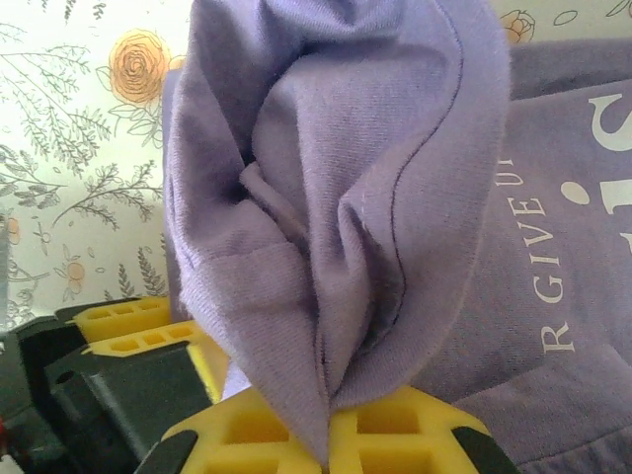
> What's the straight distance from the surface at <124, 29> over to the surface at <143, 154>?
Options: 22 millimeters | 69 millimeters | 39 millimeters | 122 millimeters
69 millimeters
> depth from camera for the surface at <591, 164>
Options: 149 millimeters | 97 millimeters
149 millimeters
> Distance of the surface at <511, 39> from the lens?
Options: 294 millimeters | 158 millimeters
158 millimeters
> I want to know how far the surface at <124, 29> is from the camera.
Options: 339 millimeters | 209 millimeters | 129 millimeters | 80 millimeters
209 millimeters
> Work out how far the surface at <102, 126> is from the camera's viewpoint.
Options: 221 millimeters | 397 millimeters
221 millimeters
> Find the distance between the surface at <474, 160> and the camera.
Options: 10 millimeters | 38 millimeters | 73 millimeters | 20 millimeters
73 millimeters
> Please tell me the depth of the surface at <147, 242> as seen from the camera.
Options: 107 millimeters | 220 millimeters
220 millimeters
